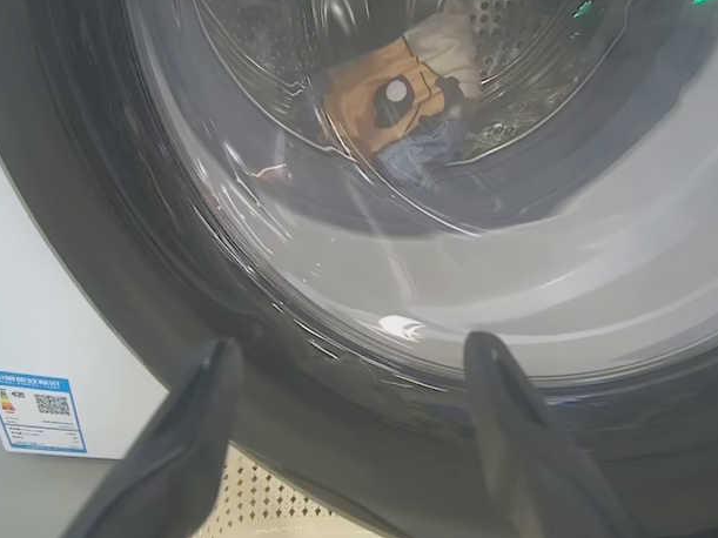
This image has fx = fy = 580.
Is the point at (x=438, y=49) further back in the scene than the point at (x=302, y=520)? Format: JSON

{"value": false}

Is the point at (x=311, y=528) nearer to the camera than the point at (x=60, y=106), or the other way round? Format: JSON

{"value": "point at (x=60, y=106)"}

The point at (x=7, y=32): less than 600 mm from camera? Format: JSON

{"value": true}

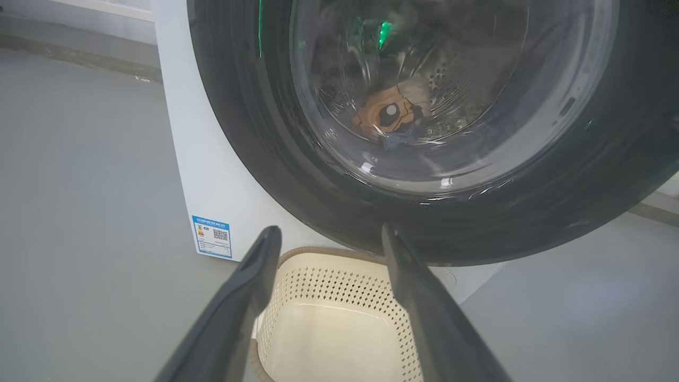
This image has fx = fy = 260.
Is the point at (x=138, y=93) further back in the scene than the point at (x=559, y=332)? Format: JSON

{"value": true}

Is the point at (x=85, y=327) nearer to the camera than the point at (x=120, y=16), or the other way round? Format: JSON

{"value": "point at (x=85, y=327)"}

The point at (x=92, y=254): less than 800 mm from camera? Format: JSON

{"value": true}

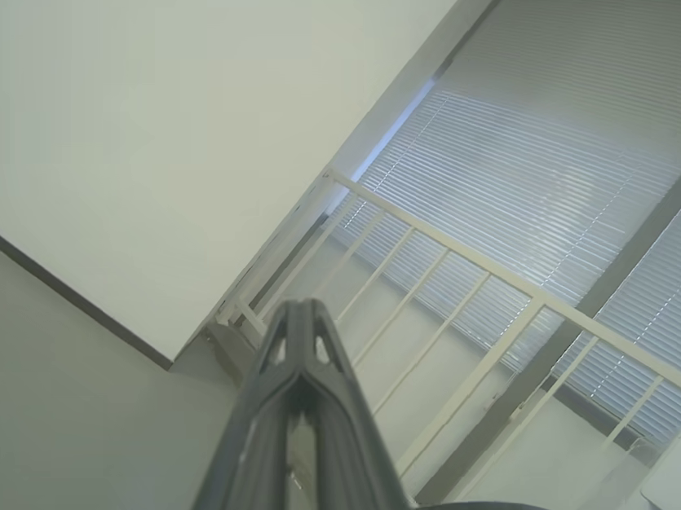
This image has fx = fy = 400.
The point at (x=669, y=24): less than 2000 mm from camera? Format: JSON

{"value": true}

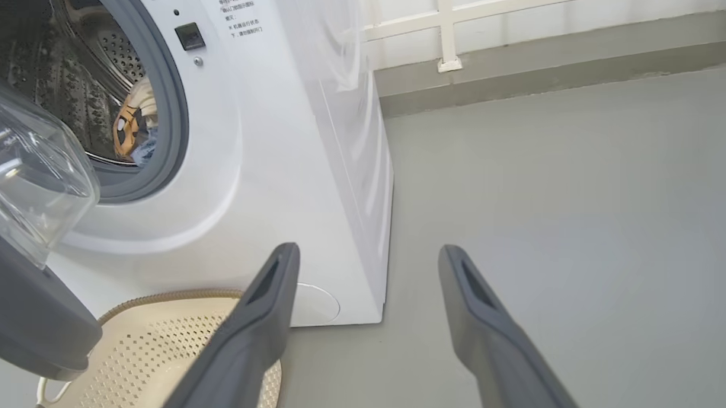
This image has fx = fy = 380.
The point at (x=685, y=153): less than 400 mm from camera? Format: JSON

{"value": false}

